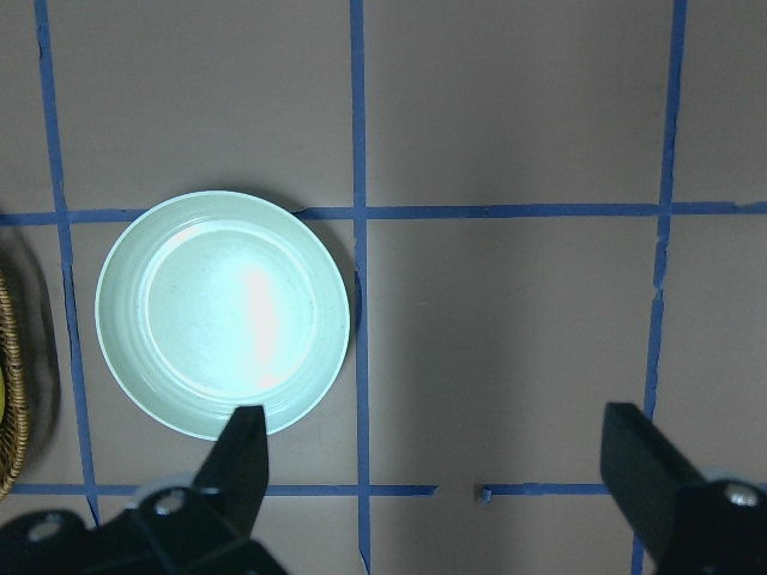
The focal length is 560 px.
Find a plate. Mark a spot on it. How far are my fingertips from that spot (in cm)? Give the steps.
Where the fingertips would meet: pixel (433, 420), depth ≈ 15.9 cm
Plate: pixel (222, 304), depth ≈ 44.9 cm
Ahead = object depth - fingertip depth = 44.9 - 15.9 = 29.0 cm
Right of the fingertips ≈ -14.8 cm
Down from the fingertips ≈ -2.3 cm
Straight-line distance = √(ahead² + right² + down²) = √(29.0² + (-14.8)² + (-2.3)²) = 32.6 cm
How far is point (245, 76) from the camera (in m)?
0.423
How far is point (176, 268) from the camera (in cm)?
44.3
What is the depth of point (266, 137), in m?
0.431
